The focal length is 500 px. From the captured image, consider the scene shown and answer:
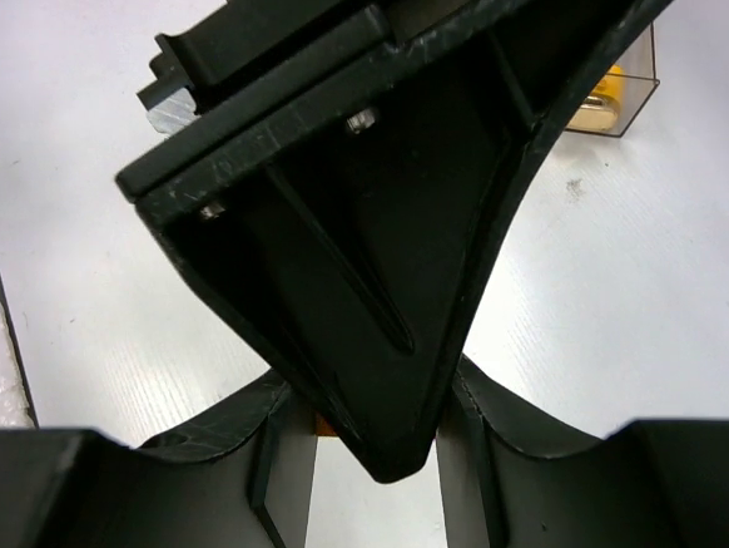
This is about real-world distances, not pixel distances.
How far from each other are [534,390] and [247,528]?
301mm

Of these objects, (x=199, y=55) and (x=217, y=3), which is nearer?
(x=199, y=55)

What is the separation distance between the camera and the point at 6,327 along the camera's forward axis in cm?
37.2

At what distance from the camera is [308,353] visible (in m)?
0.099

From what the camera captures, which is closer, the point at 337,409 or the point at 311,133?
the point at 311,133

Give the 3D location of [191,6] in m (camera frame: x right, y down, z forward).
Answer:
(-0.170, -0.262, 0.486)

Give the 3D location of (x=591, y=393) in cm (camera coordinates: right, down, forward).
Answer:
(15.6, 8.2, 33.3)

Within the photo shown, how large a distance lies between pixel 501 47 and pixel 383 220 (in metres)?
0.034

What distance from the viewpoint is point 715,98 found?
16.44 inches

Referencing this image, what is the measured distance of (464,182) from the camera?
87 mm

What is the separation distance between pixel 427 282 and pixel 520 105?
35 mm

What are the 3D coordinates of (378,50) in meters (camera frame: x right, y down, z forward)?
(0.002, -0.031, 0.069)

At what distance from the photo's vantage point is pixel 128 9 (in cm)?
49.0

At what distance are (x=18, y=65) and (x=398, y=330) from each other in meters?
0.540

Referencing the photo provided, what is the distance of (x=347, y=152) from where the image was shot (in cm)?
8.5

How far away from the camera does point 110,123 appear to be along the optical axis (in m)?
0.438

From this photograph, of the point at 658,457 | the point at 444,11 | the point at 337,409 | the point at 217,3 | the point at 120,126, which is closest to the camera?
the point at 658,457

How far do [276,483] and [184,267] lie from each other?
1.58 inches

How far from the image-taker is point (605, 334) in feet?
1.141

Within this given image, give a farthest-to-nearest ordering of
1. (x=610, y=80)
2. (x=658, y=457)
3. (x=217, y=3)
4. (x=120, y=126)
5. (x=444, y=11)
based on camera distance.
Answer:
(x=217, y=3) > (x=120, y=126) > (x=610, y=80) > (x=444, y=11) > (x=658, y=457)

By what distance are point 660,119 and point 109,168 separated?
0.470 m

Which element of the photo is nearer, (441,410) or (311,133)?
(311,133)

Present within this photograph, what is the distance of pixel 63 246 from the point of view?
0.395 metres
